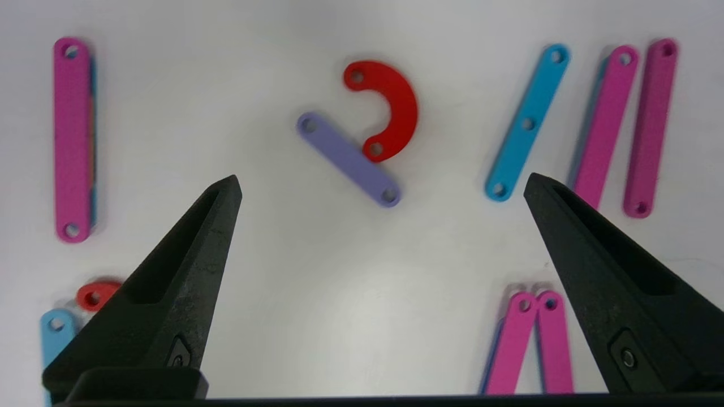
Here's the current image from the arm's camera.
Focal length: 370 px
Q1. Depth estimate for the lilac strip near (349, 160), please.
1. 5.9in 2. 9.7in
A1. 2. 9.7in

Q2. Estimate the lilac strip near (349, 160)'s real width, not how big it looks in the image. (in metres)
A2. 0.019m

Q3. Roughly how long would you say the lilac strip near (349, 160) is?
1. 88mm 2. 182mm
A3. 1. 88mm

